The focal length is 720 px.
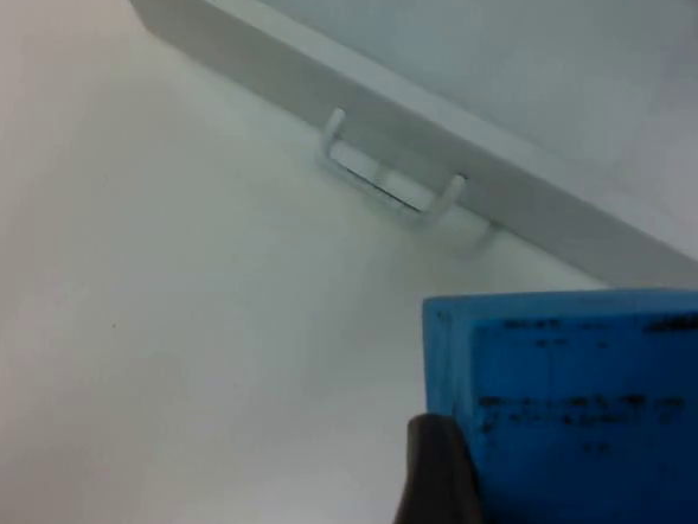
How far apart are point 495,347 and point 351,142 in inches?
11.20

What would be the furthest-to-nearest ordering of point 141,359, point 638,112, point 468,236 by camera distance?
1. point 638,112
2. point 468,236
3. point 141,359

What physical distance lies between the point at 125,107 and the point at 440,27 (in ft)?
0.57

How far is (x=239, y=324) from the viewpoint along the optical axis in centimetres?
34.8

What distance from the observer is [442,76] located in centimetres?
39.4

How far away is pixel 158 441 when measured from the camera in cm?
33.0

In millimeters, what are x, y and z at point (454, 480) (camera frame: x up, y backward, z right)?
(-29, -94, 14)

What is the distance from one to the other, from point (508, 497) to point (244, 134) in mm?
305

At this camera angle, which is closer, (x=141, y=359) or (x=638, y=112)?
(x=141, y=359)

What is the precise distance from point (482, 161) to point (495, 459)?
0.22 meters

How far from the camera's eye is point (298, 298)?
35.3cm

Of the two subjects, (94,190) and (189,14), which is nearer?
(189,14)

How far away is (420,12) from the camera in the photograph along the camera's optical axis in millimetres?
405

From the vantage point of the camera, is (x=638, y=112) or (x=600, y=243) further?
(x=638, y=112)

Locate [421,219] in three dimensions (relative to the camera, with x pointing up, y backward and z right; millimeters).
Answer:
(21, -368, 37)

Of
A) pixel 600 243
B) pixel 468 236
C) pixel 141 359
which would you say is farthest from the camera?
pixel 468 236

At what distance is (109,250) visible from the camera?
35.7 cm

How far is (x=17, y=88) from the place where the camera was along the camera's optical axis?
382 millimetres

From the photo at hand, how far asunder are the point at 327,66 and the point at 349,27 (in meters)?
0.11

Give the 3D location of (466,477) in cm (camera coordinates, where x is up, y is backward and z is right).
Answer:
(-2.8, -9.6, 1.5)

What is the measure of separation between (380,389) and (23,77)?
0.817 feet

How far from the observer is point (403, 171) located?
371 mm

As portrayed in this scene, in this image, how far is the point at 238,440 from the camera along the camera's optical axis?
33.1 centimetres
